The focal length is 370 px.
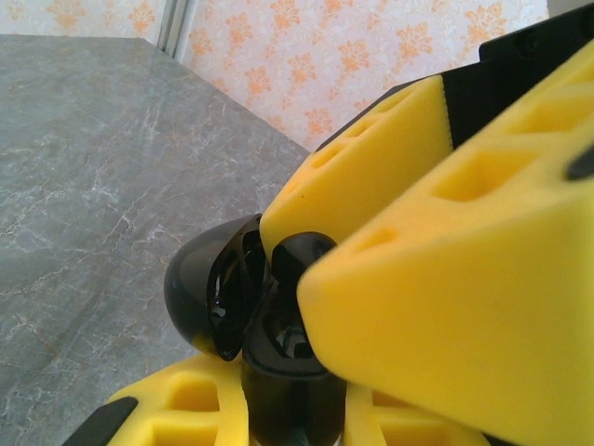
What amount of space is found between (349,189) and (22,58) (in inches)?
21.51

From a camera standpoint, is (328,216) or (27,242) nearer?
(328,216)

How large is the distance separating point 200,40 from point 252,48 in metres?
0.12

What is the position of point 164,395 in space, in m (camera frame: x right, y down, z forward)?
(-0.022, 0.030, 0.063)

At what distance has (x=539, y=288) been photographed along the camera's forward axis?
0.04m

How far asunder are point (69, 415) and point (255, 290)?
198 millimetres

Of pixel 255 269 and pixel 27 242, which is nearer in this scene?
pixel 255 269

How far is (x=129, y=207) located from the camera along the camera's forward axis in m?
0.35

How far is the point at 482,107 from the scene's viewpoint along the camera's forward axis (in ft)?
0.32

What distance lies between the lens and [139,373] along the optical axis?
0.24 meters

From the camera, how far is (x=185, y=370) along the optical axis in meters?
0.07

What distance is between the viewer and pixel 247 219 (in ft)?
0.29

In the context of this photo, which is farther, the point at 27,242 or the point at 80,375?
the point at 27,242

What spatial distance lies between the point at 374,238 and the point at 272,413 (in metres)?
0.04

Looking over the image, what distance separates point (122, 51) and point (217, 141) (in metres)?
0.26

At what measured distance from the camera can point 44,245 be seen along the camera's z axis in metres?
0.28

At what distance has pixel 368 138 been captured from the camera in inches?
3.59

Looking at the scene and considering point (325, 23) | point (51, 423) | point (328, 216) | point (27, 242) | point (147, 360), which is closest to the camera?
point (328, 216)

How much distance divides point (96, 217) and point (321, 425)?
1.041 feet

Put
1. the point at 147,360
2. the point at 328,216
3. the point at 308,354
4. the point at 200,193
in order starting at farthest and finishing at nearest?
the point at 200,193, the point at 147,360, the point at 328,216, the point at 308,354

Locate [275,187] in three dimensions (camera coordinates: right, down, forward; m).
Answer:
(-0.023, -0.049, 0.495)

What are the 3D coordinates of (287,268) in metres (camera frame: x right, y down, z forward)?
(-0.001, 0.011, 0.087)

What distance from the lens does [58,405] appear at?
0.21m
